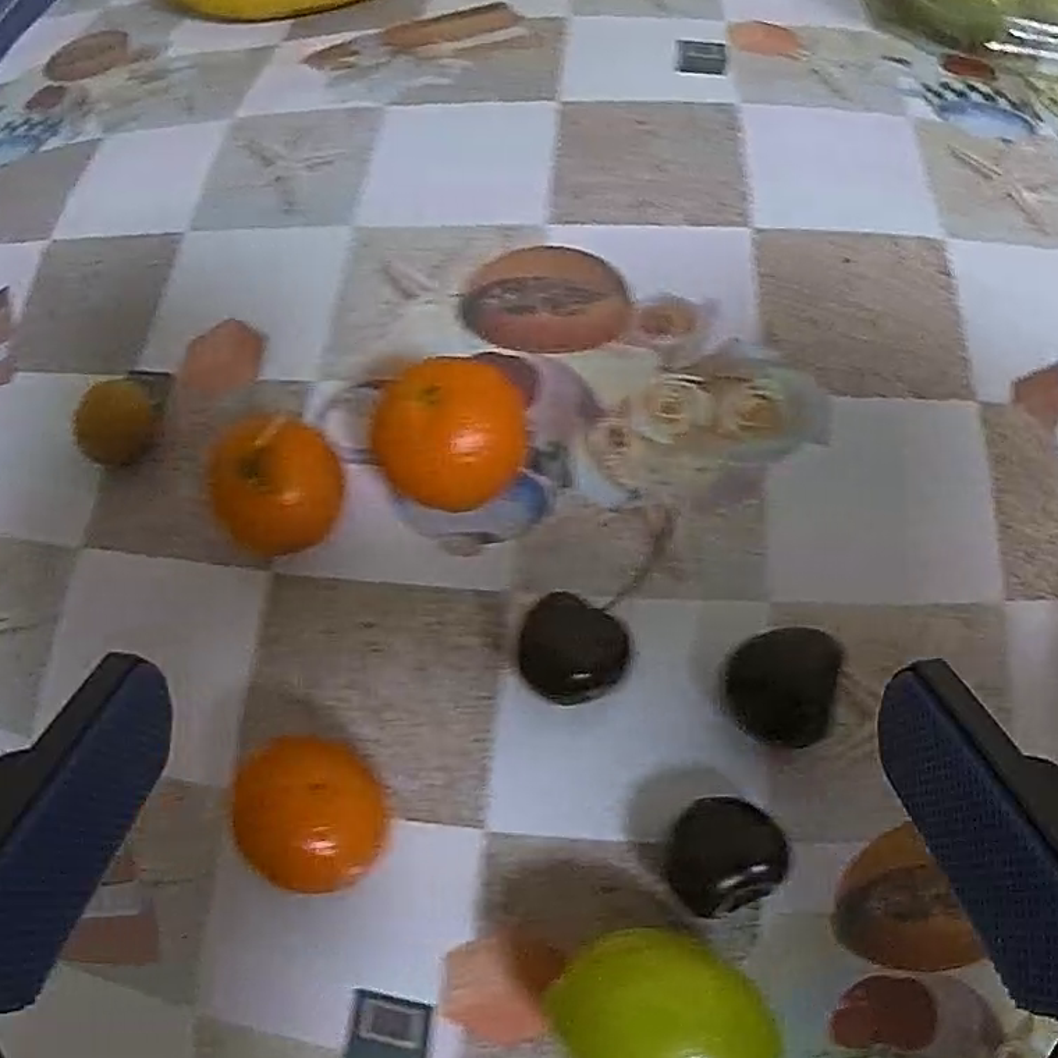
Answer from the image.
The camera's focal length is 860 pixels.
Input: If a tracker's offset is estimated x minus true x (rightward positive), and it put the estimate on the green fruit @ column 668, row 1028 when the truth was the small tan round fruit @ column 112, row 425, is the offset negative or positive?
Output: positive
Input: If pixel size alone were used to judge real size, would that method overestimate or underestimate the small tan round fruit @ column 112, row 425 relative to the green fruit @ column 668, row 1028?
Output: underestimate
Input: In the camera image, which way should you not move to go from the green fruit @ column 668, row 1028 toward the small tan round fruit @ column 112, row 425, left or right?
Output: right
Input: If you convert top-origin pixel y to y-up coordinates using y' = height - y, which has the smaller y', the green fruit @ column 668, row 1028 or the orange @ column 451, row 418?
Output: the green fruit
Input: Trimming the image from the top edge downward, which of the green fruit @ column 668, row 1028 or the small tan round fruit @ column 112, row 425 stays visible longer?
Output: the green fruit
